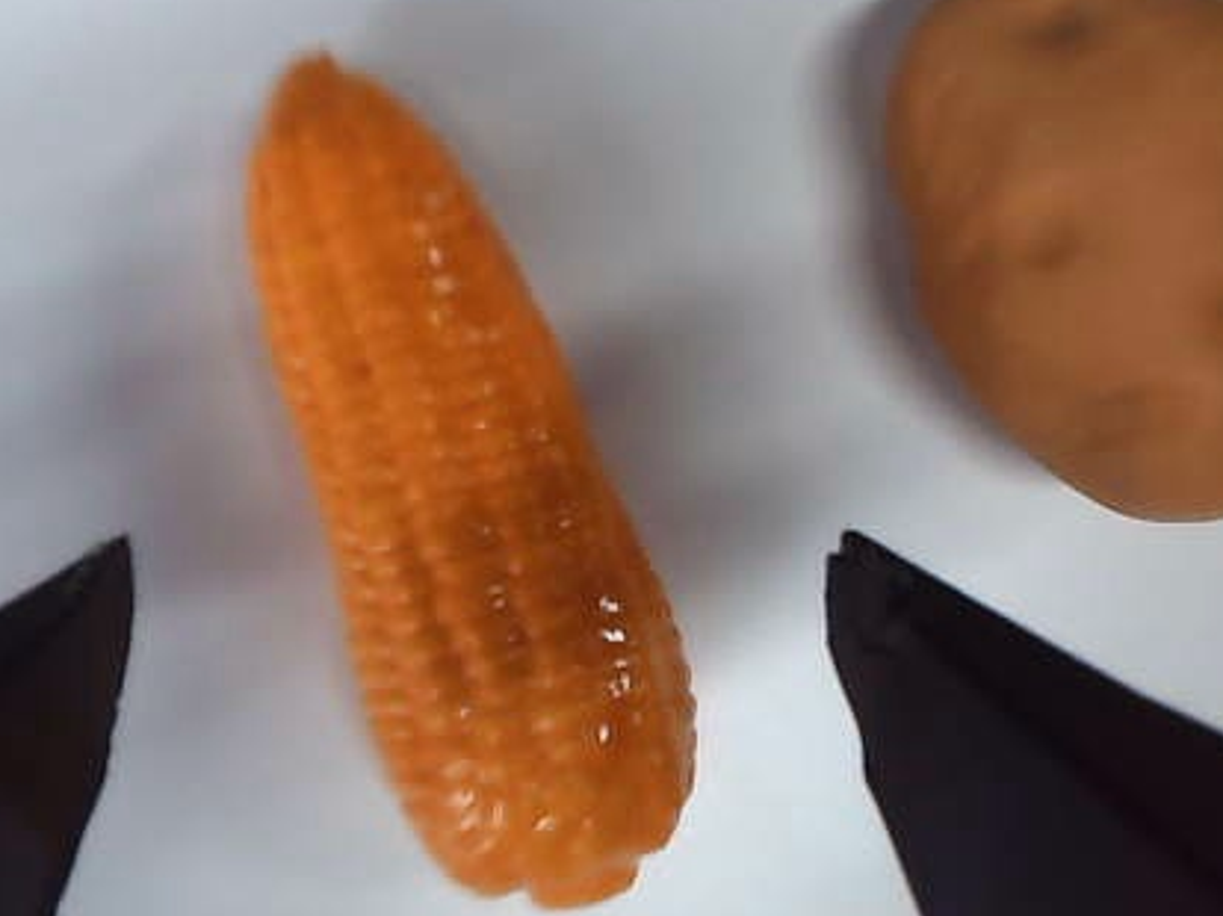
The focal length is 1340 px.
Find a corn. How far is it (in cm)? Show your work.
Position in the image: (515, 651)
Edges: (327, 520), (585, 434)
Apparent size = sqrt((585 - 327)^2 + (520 - 434)^2) = 272 px
Actual size: about 4.0 cm
Depth = focal length * actual size / apparent size = 1340 * 4.0 / 272 = 19.7 cm
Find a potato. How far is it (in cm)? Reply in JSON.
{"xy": [1126, 163], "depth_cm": 19.3}
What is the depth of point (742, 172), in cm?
24.5
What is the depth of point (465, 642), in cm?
18.8
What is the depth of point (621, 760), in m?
0.187
